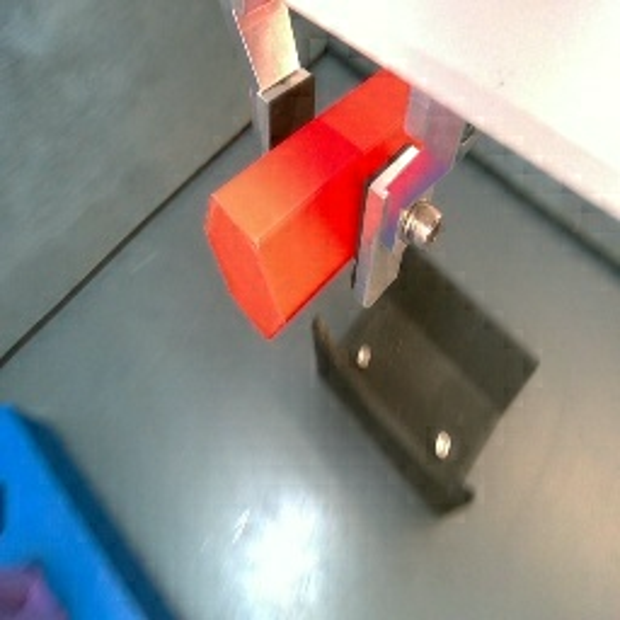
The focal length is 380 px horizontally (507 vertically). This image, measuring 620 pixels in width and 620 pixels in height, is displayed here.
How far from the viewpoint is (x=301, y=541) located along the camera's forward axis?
0.269m

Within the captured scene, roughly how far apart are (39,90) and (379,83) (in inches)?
12.65

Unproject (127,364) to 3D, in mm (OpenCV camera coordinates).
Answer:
(-153, 34, 330)

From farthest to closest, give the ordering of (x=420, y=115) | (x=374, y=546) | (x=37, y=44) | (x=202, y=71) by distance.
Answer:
(x=202, y=71) → (x=37, y=44) → (x=374, y=546) → (x=420, y=115)

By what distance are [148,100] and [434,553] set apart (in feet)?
1.243

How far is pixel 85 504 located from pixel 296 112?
250mm

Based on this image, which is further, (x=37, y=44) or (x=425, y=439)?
(x=37, y=44)

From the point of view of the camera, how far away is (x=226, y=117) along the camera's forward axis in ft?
1.300

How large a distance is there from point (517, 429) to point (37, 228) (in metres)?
0.419

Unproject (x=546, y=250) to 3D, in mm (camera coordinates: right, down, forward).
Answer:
(214, -41, 331)

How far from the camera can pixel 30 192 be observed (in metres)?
0.329

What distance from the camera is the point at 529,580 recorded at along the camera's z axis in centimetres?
24.8

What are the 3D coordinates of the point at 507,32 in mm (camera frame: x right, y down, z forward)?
(35, -36, 64)

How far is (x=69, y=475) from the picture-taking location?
274 mm

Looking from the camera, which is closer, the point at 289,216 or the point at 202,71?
the point at 289,216

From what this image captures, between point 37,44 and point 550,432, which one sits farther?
point 37,44

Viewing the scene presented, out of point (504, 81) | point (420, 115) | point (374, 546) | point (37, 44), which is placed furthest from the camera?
point (37, 44)

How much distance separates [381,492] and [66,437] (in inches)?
10.12

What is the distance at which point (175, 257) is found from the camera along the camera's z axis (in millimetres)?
364

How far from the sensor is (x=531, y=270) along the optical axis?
0.326 metres

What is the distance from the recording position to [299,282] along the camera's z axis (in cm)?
12.1

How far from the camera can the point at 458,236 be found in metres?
0.344

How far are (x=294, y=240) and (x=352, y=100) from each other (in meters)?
0.054
